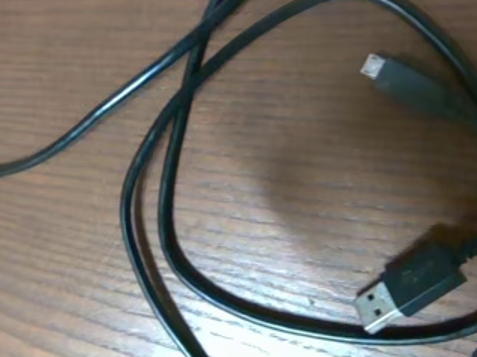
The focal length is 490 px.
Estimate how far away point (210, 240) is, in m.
0.178
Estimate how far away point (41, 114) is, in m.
0.204
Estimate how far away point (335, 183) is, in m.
0.163
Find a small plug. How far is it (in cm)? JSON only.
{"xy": [423, 276], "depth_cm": 14.3}
